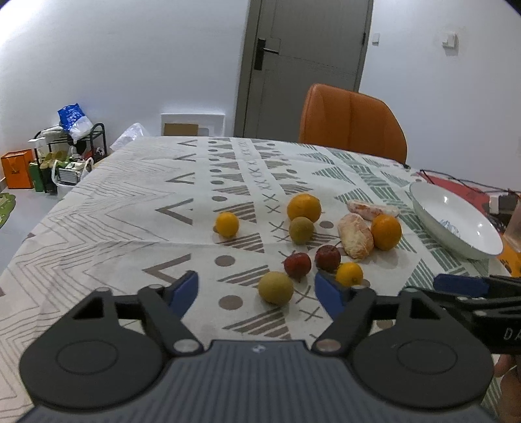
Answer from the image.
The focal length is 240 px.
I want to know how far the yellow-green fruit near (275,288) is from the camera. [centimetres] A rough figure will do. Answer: That's 18 centimetres.
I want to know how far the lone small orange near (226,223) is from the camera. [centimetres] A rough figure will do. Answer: That's 24 centimetres.
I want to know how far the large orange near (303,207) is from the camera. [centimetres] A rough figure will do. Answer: That's 26 centimetres.
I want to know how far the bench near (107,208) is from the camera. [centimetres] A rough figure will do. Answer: That's 25 centimetres.
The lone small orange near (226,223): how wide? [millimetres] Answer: Close to 25 millimetres.
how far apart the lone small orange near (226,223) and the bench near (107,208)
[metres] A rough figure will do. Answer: Looks like 0.15 metres.
